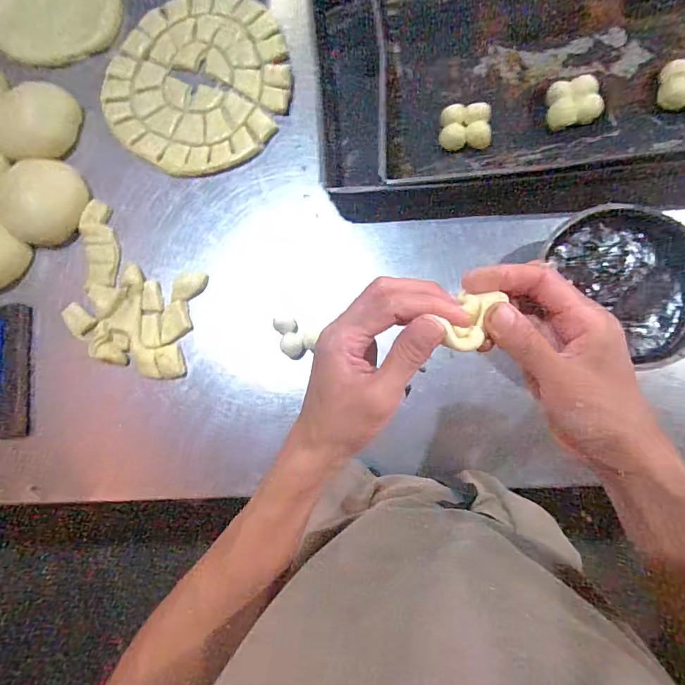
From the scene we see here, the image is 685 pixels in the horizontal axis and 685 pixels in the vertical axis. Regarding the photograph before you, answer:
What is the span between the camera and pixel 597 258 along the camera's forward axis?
0.53m

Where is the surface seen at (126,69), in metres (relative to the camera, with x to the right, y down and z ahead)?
(-0.334, -0.423, 0.673)

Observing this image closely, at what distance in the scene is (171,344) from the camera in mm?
626

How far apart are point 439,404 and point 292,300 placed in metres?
0.25

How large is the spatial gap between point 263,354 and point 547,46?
1.921 ft

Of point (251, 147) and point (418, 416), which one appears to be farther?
point (251, 147)

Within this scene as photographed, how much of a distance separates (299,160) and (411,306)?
1.519ft

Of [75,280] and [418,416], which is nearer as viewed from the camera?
[418,416]

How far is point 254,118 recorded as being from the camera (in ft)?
2.13

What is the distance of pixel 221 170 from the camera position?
649 mm

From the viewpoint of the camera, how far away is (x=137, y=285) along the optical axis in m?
0.63

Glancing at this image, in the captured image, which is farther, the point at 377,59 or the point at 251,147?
the point at 251,147

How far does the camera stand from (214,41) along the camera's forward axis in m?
0.66

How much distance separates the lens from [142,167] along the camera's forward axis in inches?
25.55

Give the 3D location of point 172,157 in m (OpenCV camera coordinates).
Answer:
(-0.254, -0.276, 0.650)

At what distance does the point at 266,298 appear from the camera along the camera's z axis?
63.2 cm

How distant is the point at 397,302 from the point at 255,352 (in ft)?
1.28

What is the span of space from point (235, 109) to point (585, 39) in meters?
0.50

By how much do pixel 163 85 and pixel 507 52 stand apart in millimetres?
512

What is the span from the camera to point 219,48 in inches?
25.85

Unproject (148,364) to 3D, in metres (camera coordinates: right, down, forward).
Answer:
(-0.271, 0.031, 0.613)
